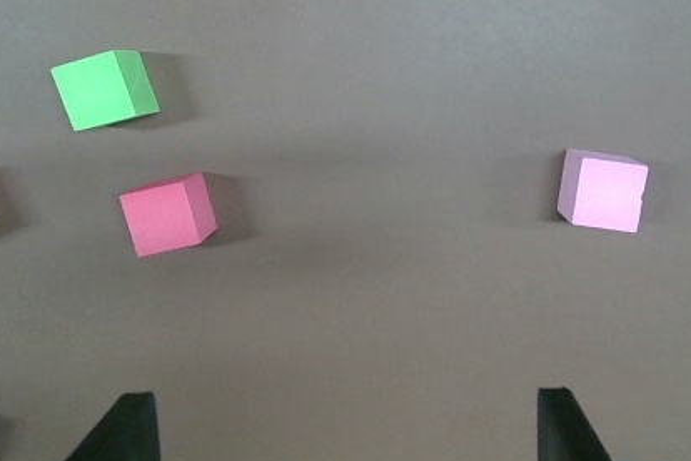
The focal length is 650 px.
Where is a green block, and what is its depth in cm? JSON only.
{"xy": [105, 89], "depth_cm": 56.2}
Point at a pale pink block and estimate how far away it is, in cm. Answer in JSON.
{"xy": [601, 186], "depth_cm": 56.8}
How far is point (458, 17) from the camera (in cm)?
60.6
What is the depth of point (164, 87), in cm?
62.1
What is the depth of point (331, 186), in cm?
63.5
